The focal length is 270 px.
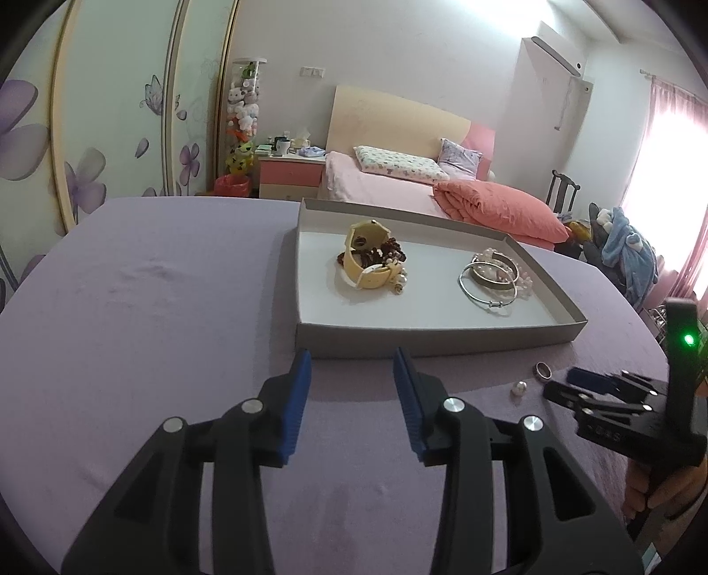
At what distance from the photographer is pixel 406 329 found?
17.3 centimetres

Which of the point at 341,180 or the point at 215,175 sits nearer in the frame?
the point at 341,180

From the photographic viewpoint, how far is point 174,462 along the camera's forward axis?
0.160 ft

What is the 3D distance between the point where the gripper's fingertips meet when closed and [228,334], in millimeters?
105

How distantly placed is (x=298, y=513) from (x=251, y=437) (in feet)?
0.268

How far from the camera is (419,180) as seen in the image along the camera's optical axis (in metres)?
1.729

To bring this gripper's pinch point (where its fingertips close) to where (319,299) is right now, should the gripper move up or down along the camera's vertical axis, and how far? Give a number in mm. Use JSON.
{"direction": "up", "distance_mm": 26}

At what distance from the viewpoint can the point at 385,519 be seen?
0.105 meters

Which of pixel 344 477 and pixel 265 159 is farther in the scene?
pixel 265 159

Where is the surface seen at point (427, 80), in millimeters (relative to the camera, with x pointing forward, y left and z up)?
(1670, -606, 1699)

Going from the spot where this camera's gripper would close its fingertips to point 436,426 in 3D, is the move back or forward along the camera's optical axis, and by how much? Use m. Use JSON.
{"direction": "back", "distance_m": 0.058}

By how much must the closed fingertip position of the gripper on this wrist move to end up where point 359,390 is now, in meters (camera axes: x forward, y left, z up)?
(0.040, -0.004, -0.032)

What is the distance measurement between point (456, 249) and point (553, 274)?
0.736ft

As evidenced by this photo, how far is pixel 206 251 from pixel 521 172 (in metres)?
3.038

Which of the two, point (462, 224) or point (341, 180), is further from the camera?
point (341, 180)

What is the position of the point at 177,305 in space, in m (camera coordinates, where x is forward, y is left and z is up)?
(0.191, 0.145, -0.014)

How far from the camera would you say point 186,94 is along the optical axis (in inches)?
39.54

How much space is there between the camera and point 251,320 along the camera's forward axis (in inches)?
7.79

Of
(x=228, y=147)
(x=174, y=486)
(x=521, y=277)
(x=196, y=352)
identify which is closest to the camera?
(x=174, y=486)

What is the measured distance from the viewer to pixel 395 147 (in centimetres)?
197.1

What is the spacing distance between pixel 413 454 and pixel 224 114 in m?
2.212

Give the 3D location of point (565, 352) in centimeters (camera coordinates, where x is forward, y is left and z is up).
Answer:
(23.8, -24.7, -7.4)

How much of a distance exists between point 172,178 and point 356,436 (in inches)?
60.07

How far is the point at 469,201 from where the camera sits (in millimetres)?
1208

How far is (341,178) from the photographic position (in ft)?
4.878

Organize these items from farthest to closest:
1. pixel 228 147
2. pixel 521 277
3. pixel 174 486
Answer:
1. pixel 228 147
2. pixel 521 277
3. pixel 174 486

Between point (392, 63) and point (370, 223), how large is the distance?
7.041 ft
